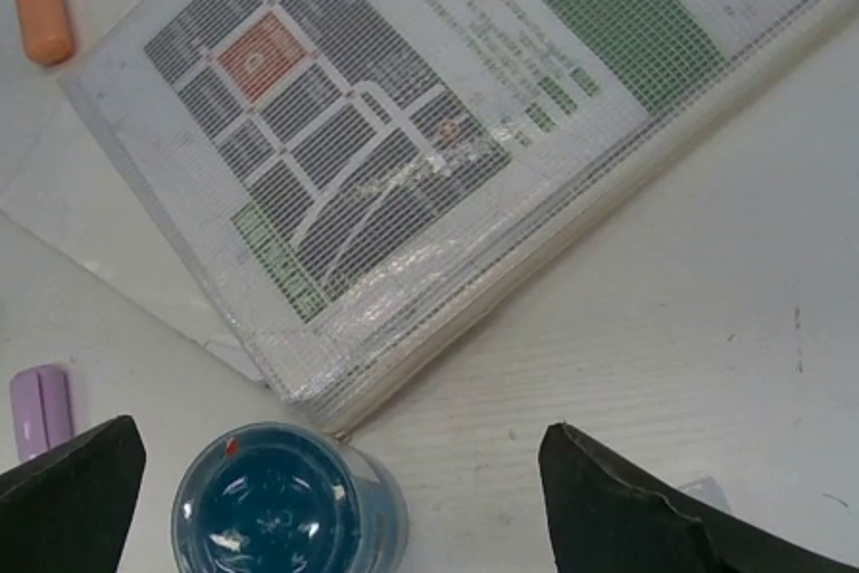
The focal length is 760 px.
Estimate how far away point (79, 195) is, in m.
0.36
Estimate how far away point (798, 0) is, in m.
0.29
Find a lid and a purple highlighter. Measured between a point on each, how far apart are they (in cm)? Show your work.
Lid: pixel (266, 529), depth ~ 22.9 cm
Purple highlighter: pixel (39, 389), depth ~ 33.0 cm
Gap across the image ~ 12.0 cm
Depth gap = 33.0 - 22.9 = 10.1 cm
Straight-line distance = sqrt(gap across the image**2 + depth gap**2) = sqrt(12.0**2 + 10.1**2) = 15.7 cm
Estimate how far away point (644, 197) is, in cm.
29.4
